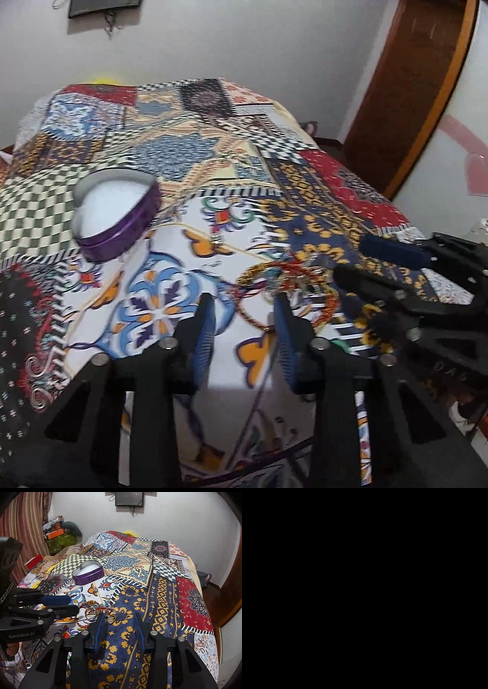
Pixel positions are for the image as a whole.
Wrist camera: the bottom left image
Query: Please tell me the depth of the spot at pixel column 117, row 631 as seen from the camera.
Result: 4.8 in
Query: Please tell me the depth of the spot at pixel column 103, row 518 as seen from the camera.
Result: 45.5 in
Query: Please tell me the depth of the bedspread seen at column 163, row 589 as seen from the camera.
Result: 9.1 in
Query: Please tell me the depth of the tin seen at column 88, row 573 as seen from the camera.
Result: 10.0 in
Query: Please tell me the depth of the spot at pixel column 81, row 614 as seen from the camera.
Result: 6.0 in
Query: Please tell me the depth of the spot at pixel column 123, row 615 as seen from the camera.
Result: 6.0 in
